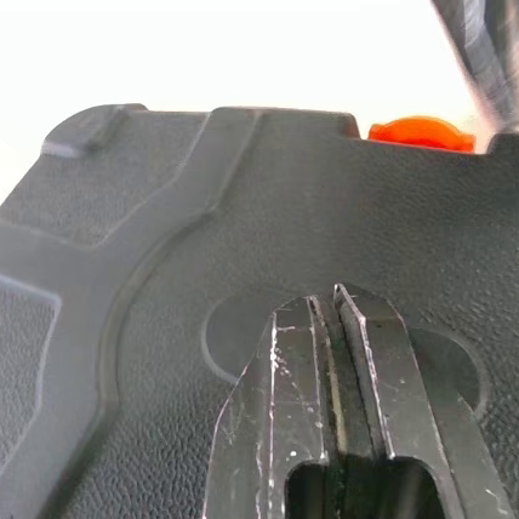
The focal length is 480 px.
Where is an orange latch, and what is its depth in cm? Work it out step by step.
Location: (421, 131)
Endpoints: (373, 125), (475, 138)
Apparent size = sqrt((475 - 373)^2 + (138 - 125)^2) = 103 px
Real size: about 3.1 cm
Distance from the camera = focal length * real size / apparent size = 480 * 3.1 / 103 = 14.4 cm
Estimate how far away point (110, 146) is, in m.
0.163
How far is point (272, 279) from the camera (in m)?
0.123
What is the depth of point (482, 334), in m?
0.103
